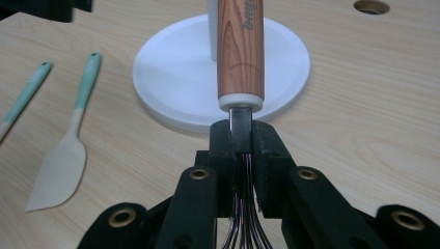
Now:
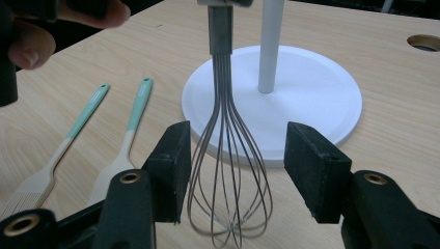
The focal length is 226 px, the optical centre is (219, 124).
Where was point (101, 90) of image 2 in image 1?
[42, 69]
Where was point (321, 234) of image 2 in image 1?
hidden
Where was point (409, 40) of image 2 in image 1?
[356, 5]
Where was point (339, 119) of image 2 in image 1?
[288, 82]
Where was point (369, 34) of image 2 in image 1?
[320, 0]
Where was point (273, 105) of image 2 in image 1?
hidden
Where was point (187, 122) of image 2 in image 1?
moved
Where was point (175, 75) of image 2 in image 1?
[126, 48]
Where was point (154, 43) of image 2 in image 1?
[101, 15]
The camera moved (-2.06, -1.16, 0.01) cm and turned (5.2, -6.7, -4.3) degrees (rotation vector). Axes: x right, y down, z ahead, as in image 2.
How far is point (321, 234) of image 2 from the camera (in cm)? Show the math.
Match in image 1: hidden, so can't triangulate
Depth by eye: about 17.0 cm
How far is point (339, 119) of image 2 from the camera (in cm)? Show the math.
Match in image 1: (288, 82)
Lens distortion: small
With the camera's turn undone = (288, 82) rotated by (-5.2, 6.7, 4.3) degrees = (319, 108)
Parallax in x = 319 - 339 = -20 px
Pixels from centre = 319 - 219 = 100 px
Depth = (focal length * move right - pixels from centre * move ahead) / parallax = (226 * (-2.06) - 100 * 0.01) / (-20) = (-465.56 - 1) / (-20) = -466.56 / (-20) = 23.3 cm
